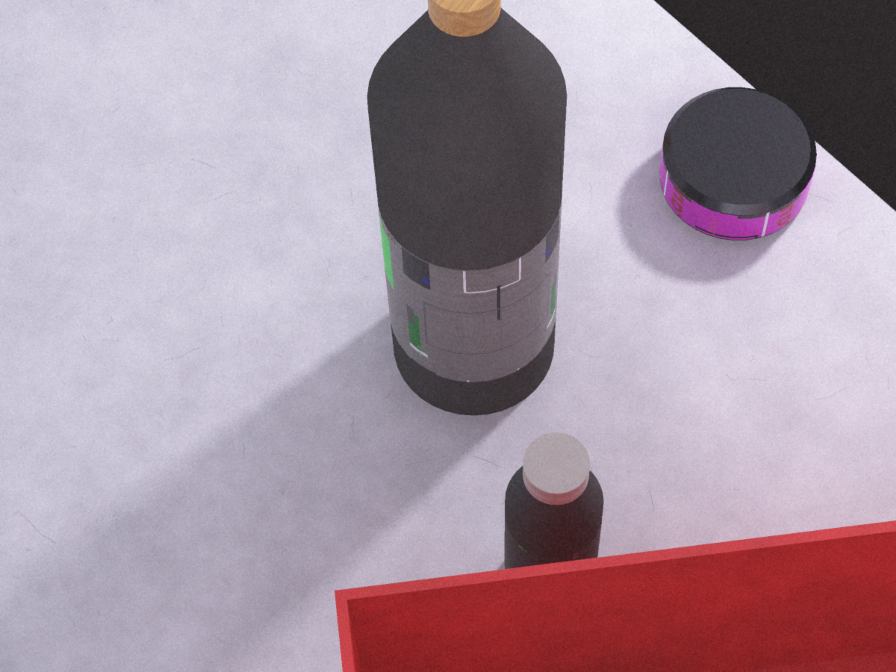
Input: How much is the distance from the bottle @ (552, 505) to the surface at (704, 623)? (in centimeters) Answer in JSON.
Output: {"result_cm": 9.1}
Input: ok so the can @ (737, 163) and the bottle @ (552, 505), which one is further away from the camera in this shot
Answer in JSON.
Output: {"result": "can"}
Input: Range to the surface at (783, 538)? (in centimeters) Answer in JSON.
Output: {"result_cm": 81.6}
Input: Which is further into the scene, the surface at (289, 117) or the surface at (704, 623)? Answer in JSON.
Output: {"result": "surface at (289, 117)"}
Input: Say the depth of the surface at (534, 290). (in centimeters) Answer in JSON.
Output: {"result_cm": 94.0}
